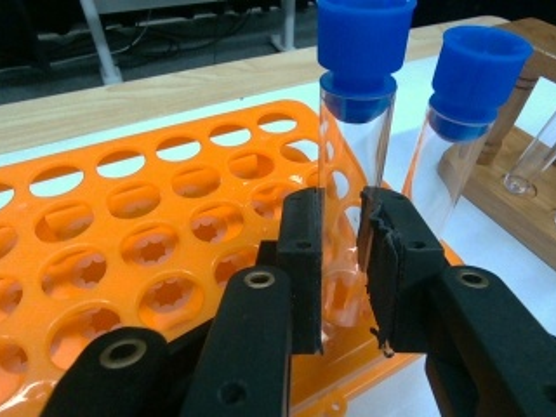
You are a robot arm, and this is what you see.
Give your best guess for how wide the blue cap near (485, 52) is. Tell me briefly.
About 1.5 cm.
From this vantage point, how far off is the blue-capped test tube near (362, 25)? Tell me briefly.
Roughly 5.3 cm from the viewpoint.
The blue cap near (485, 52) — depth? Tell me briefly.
7.0 cm from the camera.
